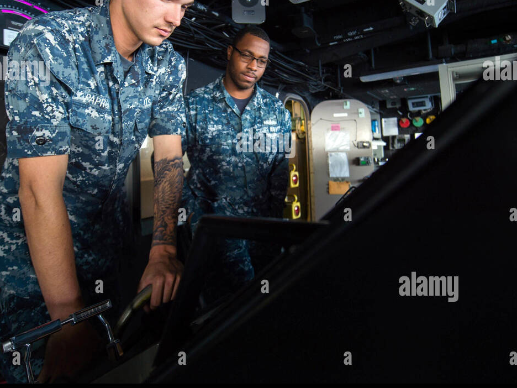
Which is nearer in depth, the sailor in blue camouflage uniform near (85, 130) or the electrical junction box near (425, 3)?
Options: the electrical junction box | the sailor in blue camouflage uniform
the sailor in blue camouflage uniform

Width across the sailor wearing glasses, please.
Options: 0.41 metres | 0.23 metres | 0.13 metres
0.41 metres

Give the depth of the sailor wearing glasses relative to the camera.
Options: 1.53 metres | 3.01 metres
1.53 metres

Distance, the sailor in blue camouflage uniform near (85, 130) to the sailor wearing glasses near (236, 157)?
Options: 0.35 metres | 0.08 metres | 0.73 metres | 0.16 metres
0.73 metres

